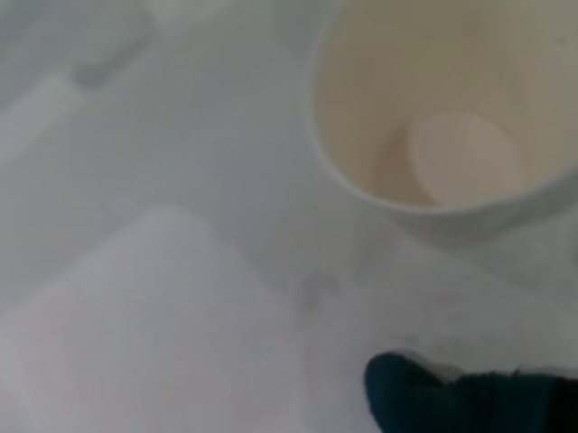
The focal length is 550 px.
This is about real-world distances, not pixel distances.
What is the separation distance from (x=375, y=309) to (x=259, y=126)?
10.1 centimetres

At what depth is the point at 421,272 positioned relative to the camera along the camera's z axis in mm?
217

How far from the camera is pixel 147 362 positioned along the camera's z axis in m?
0.241

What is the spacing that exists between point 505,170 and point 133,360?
0.176 m

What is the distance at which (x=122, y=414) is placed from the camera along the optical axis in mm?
238

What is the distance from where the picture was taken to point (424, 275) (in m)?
0.217

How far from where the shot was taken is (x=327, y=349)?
220 millimetres

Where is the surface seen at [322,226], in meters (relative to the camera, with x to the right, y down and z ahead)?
(0.012, 0.004, 0.235)

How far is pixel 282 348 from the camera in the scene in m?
0.226

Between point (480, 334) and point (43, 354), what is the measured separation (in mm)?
194

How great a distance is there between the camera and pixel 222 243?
24.6 centimetres

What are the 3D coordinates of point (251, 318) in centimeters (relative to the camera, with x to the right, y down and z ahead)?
(-1.9, 4.3, 23.3)

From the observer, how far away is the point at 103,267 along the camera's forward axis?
26.0cm

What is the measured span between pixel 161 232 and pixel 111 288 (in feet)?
0.113

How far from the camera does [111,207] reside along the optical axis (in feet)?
0.880

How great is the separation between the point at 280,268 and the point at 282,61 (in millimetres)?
101

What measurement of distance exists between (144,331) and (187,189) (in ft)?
0.222

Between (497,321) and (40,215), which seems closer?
(497,321)

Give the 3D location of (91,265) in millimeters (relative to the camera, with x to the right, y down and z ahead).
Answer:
(-97, 23, 262)
